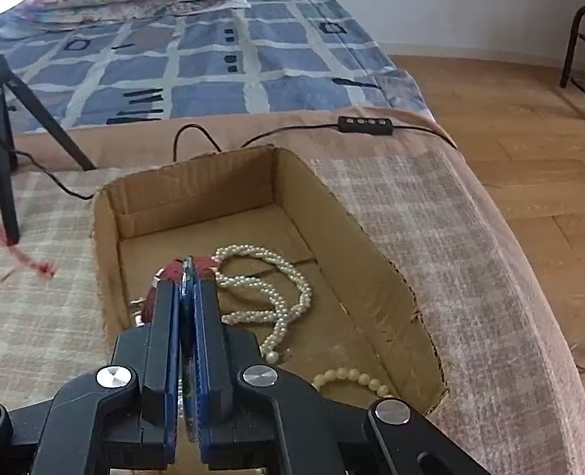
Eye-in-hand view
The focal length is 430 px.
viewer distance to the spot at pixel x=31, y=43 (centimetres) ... 84
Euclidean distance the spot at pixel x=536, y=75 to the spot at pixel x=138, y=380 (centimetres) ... 198
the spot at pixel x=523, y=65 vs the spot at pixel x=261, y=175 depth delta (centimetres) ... 124
